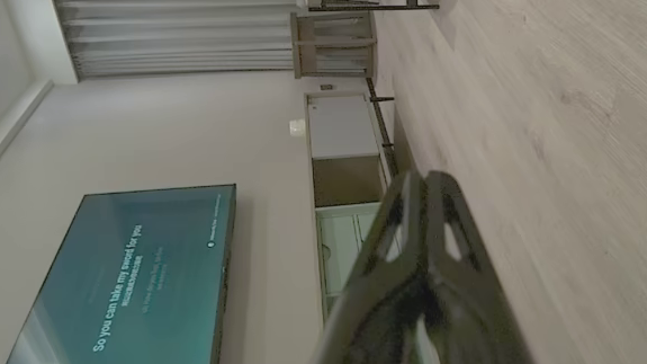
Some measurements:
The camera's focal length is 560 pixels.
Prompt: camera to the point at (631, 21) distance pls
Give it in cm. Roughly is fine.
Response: 72 cm

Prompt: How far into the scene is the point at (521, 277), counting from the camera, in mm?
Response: 1323 mm

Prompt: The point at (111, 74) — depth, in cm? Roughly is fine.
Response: 463 cm

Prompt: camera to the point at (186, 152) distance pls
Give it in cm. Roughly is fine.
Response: 371 cm

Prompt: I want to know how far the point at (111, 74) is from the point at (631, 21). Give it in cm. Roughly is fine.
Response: 447 cm

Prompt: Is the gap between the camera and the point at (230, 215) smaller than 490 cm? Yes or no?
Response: Yes

